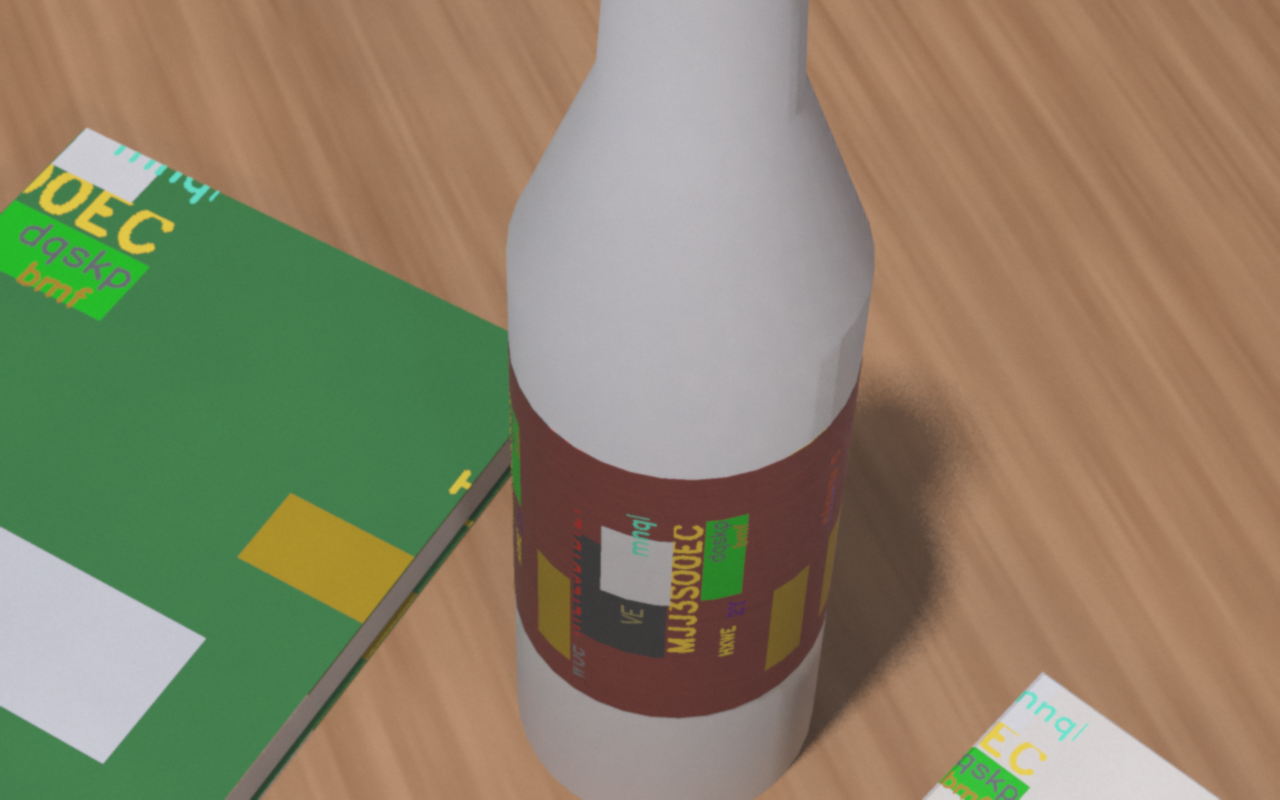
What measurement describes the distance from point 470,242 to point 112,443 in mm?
101

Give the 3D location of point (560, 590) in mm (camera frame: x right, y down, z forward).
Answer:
(-14, 34, 481)

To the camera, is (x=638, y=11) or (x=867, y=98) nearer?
(x=638, y=11)

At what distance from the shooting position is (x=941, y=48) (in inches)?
26.13

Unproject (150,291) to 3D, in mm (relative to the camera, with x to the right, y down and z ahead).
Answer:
(-107, -24, 592)

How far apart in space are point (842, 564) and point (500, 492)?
75 mm

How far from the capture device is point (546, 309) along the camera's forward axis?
1.400 ft

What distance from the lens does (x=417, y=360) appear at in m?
0.58

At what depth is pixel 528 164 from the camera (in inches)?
25.09

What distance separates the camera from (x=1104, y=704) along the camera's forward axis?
550 millimetres

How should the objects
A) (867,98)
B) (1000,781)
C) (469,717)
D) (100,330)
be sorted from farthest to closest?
(867,98)
(100,330)
(469,717)
(1000,781)

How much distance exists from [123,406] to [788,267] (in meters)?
0.21

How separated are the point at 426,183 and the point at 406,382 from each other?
0.07 metres

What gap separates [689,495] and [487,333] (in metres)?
0.15

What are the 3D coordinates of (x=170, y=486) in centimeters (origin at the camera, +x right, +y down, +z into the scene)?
(-9.7, 1.8, 56.0)

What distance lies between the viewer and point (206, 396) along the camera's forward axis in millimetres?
575

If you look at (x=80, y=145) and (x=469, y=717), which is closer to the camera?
(x=469, y=717)

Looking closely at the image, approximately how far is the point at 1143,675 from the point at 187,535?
0.20 meters

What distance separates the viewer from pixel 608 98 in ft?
1.32

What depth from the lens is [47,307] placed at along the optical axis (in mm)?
589

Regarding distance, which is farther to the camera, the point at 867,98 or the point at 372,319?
the point at 867,98

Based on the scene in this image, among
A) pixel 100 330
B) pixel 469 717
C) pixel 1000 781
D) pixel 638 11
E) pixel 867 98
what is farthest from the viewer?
pixel 867 98

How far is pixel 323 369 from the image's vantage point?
580mm
